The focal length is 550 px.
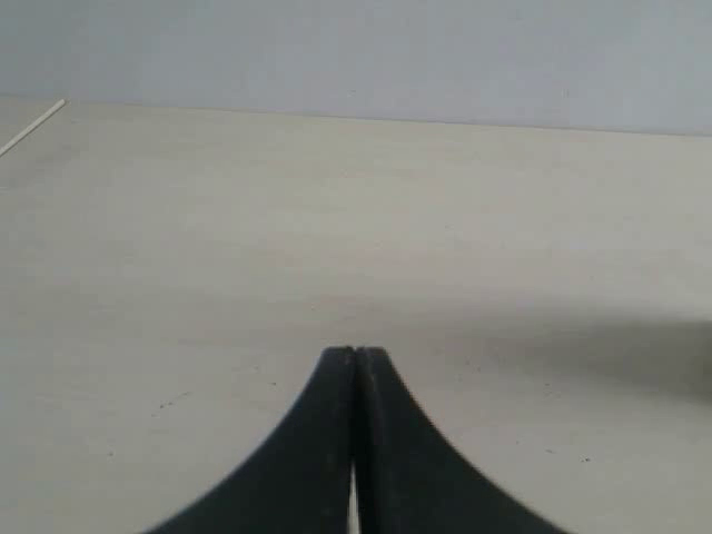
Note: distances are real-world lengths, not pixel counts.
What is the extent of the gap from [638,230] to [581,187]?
80 millimetres

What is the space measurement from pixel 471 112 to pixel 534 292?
1.004 ft

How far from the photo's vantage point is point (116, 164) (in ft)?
1.812

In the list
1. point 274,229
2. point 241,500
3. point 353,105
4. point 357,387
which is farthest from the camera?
point 353,105

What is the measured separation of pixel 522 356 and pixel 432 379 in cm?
6.6

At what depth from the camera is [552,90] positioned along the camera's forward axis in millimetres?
635

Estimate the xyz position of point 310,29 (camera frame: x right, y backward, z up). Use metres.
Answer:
(-0.047, -0.603, 0.233)

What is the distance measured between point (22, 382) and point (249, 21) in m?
0.431

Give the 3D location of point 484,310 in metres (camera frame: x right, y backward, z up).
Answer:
(0.095, -0.397, -0.050)

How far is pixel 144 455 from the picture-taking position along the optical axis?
0.294m

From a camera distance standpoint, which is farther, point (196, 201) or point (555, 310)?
point (196, 201)

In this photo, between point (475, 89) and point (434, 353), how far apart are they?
38.3 centimetres

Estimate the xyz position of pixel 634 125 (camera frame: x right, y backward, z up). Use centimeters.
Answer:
(33.4, -65.8, 13.9)

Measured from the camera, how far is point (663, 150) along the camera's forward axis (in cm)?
63.0

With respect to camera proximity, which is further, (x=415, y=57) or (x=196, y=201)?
(x=415, y=57)

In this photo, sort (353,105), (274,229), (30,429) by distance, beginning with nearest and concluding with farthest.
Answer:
1. (30,429)
2. (274,229)
3. (353,105)

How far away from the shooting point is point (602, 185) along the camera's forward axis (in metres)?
0.557

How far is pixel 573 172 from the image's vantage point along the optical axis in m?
0.577

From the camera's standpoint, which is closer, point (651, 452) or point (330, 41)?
point (651, 452)

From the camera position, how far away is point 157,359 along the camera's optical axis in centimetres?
34.8

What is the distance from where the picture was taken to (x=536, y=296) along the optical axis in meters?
0.413

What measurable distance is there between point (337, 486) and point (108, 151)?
0.579 meters

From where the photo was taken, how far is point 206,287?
15.99 inches
